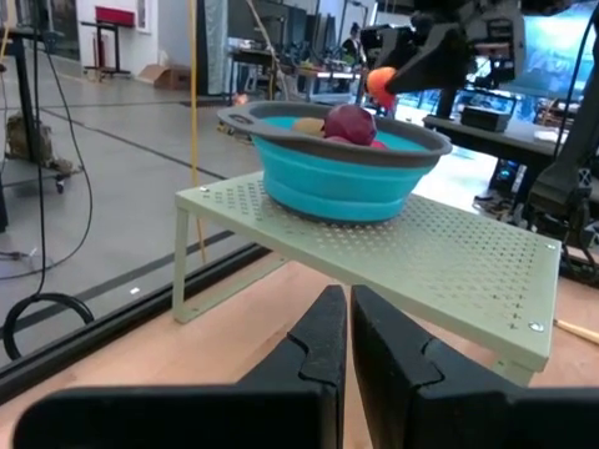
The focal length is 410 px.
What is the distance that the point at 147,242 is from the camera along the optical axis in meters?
2.270

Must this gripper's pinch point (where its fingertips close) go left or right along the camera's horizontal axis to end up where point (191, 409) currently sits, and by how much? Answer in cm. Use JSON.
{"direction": "left", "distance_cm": 2.2}

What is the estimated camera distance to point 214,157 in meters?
3.815

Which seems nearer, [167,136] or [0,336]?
[0,336]

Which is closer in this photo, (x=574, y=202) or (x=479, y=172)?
(x=574, y=202)

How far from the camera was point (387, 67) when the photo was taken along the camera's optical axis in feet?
1.319

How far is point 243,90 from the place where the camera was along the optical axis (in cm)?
490.9

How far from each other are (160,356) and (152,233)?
210.6cm

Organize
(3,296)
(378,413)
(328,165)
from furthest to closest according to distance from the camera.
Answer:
1. (3,296)
2. (328,165)
3. (378,413)

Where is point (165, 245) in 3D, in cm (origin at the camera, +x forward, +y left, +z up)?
(226.8, 74.8, -11.5)

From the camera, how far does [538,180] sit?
2.270 ft

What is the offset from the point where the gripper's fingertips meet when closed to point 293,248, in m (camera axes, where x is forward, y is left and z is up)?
(0.204, 0.017, 0.001)

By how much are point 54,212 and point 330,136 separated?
2.564 m

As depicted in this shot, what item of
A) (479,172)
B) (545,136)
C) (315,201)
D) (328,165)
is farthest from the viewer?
(479,172)

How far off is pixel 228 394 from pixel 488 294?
286 millimetres

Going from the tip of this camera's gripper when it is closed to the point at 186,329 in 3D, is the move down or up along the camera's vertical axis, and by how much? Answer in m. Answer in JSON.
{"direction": "down", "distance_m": 0.092}

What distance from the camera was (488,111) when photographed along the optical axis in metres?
1.164

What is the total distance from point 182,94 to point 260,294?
6.315m

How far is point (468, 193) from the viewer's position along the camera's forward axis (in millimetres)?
3460

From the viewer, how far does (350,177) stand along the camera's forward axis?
31.7 centimetres

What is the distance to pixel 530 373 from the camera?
0.236 m

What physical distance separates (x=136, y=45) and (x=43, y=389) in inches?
269.59

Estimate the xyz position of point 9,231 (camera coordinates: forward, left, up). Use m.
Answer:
(2.157, 1.542, -0.036)

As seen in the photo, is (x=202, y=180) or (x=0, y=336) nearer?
(x=0, y=336)

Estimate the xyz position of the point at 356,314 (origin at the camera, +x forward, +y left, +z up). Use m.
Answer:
(0.091, -0.013, -0.020)

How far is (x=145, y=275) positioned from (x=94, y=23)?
5.622 m

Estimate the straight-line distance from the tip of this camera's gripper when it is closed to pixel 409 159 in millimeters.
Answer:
227
